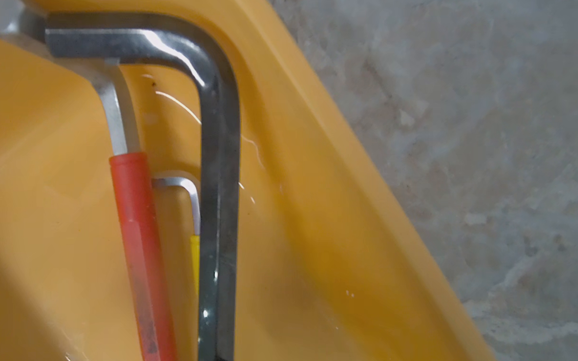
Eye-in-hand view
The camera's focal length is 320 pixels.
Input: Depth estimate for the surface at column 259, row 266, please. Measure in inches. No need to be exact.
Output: Approximately 5 in.
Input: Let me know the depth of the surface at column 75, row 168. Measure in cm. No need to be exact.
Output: Roughly 12 cm.
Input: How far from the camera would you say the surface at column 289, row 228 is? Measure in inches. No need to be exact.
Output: 5 in from the camera.
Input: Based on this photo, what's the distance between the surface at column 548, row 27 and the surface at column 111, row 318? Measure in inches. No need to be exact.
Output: That's roughly 9 in.
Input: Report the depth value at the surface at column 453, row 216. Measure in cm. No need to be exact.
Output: Maybe 17 cm.
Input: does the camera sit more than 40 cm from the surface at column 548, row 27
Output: no
